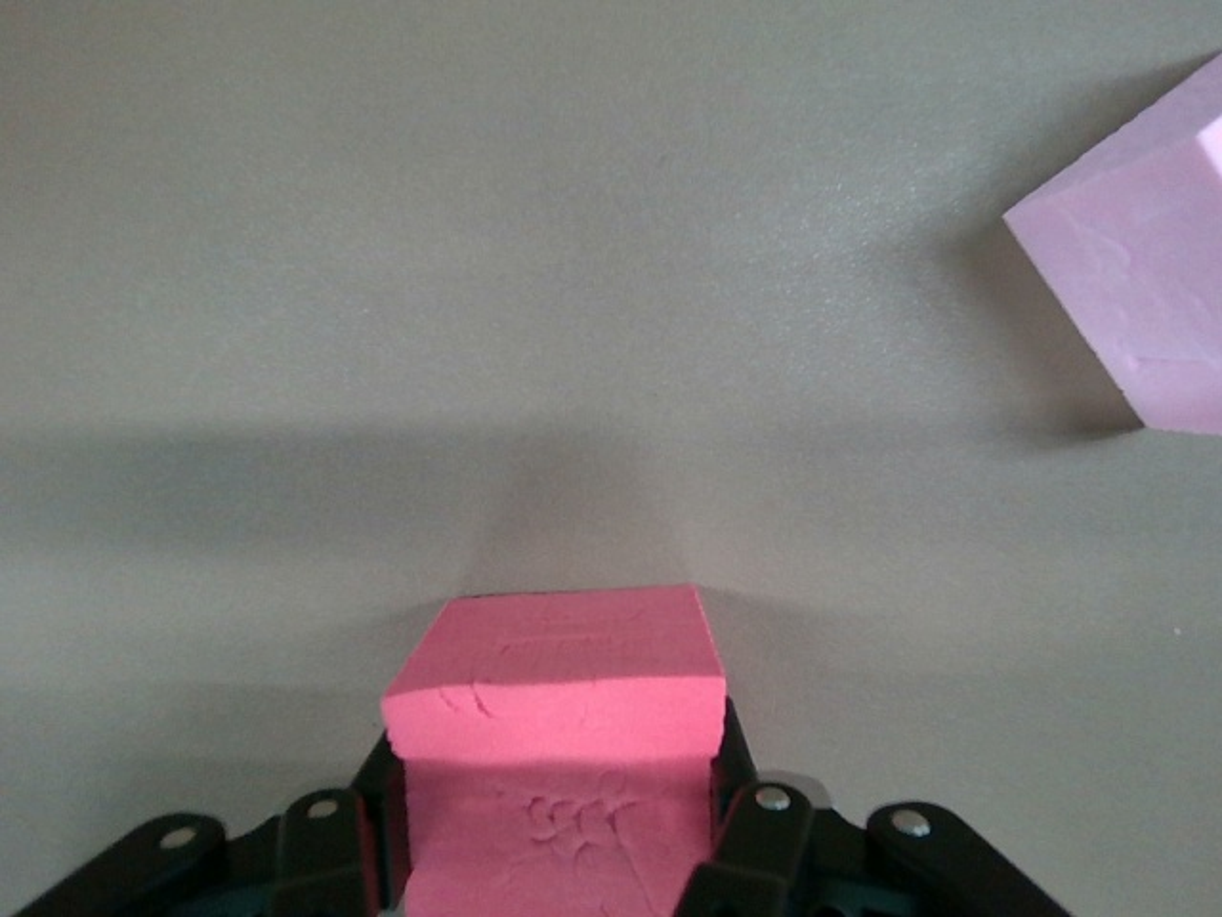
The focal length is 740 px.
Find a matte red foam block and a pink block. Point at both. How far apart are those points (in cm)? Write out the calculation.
Matte red foam block: at (554, 721), depth: about 12.7 cm
Pink block: at (1121, 234), depth: about 13.9 cm
Offset across the image: about 13.8 cm
Depth offset = 13.9 - 12.7 = 1.2 cm
Distance = sqrt(offset across the image^2 + depth offset^2) = sqrt(13.8^2 + 1.2^2) = 13.9 cm
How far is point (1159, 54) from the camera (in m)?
0.164
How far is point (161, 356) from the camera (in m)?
0.181
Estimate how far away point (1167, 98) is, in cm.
16.1
